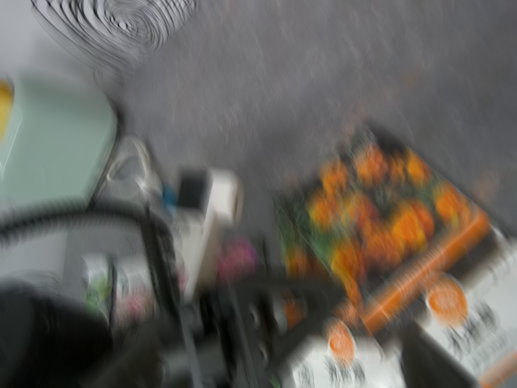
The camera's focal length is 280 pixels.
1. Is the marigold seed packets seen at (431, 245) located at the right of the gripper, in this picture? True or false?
true
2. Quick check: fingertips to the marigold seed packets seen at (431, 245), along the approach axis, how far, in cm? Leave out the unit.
10.0
